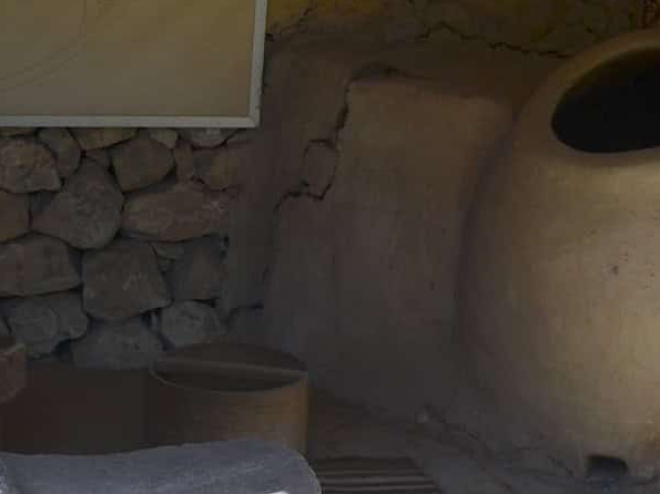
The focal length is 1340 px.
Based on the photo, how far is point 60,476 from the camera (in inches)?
131

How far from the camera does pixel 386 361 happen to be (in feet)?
15.9

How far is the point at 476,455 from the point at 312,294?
931 millimetres

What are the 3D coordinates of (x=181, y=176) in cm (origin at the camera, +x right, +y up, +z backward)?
(-57, 27, -510)

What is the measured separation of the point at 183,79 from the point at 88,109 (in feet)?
1.20

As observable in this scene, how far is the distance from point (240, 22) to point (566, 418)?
182cm

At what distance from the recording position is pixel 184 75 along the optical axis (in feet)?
16.0

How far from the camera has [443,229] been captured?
4714mm

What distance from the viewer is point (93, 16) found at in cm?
472

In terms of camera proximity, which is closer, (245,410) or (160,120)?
(245,410)

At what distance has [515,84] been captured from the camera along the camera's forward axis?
4.82m

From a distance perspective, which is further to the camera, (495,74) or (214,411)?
(495,74)

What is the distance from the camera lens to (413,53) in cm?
510

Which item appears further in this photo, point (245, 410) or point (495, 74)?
point (495, 74)

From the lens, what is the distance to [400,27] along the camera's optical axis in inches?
208

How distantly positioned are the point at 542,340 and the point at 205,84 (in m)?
1.55

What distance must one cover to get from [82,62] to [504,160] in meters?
1.51

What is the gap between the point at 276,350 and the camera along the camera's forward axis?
4.52 metres

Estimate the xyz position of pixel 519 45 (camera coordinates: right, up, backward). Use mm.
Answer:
(718, 776, -5410)

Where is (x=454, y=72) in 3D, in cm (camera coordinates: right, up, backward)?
(43, 62, -493)

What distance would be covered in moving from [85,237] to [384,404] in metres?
1.27
